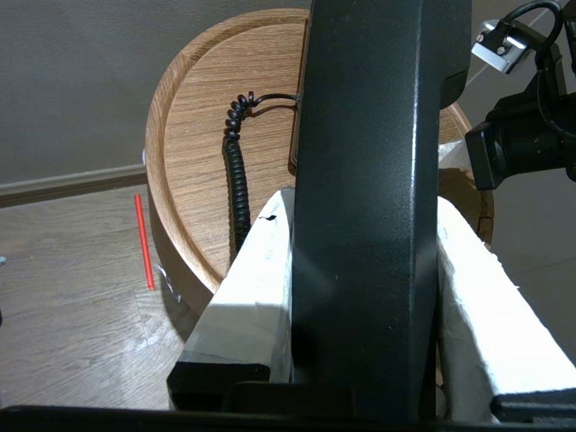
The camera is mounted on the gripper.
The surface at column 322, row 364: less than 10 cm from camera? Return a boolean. True
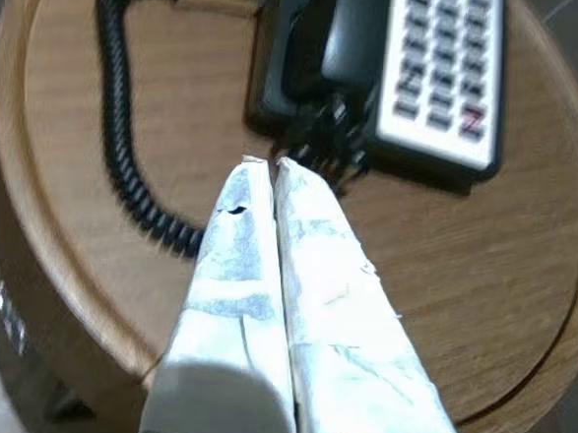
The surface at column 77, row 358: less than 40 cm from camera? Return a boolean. True
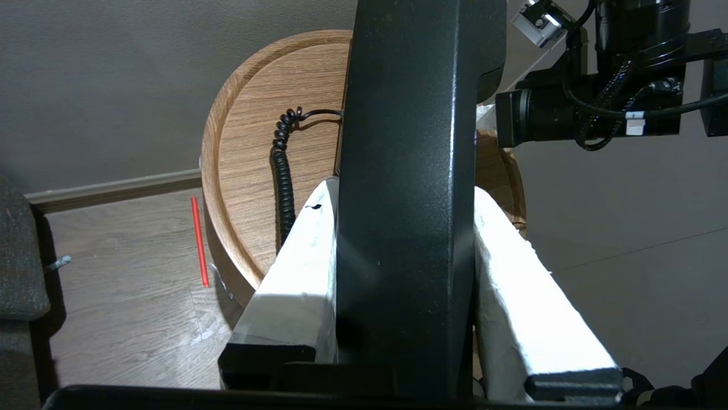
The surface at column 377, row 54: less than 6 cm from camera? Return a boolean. False
